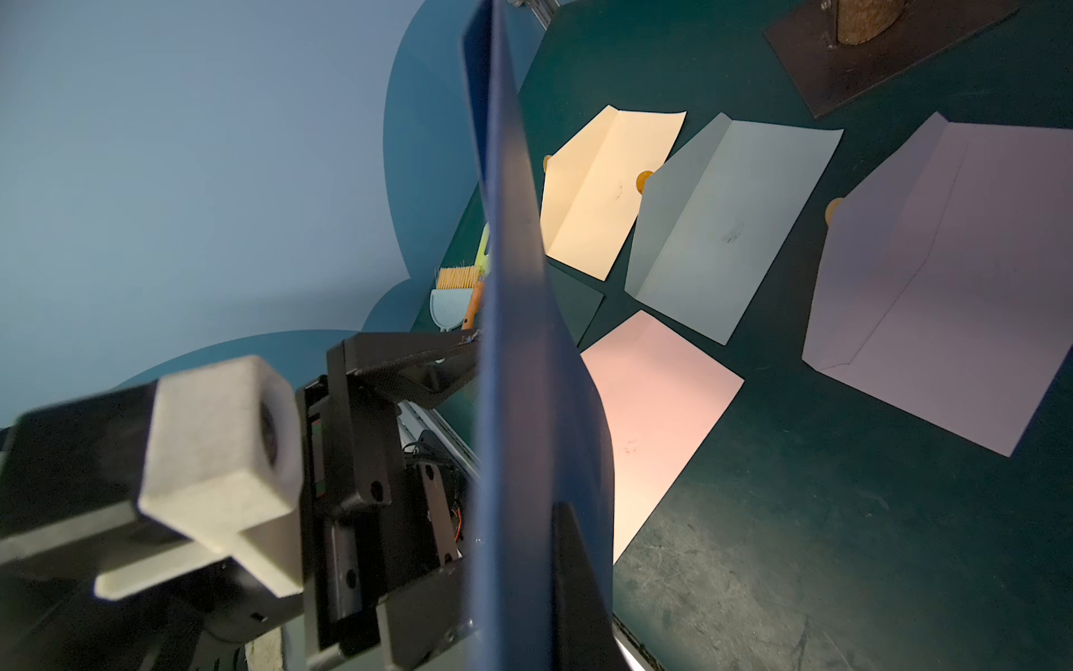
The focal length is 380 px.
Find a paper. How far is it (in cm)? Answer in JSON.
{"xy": [728, 192], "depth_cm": 41.1}
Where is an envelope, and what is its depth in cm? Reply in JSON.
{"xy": [590, 206], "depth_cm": 52.6}
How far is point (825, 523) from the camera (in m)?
0.290
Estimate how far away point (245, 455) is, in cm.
8.4
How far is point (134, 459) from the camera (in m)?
0.085
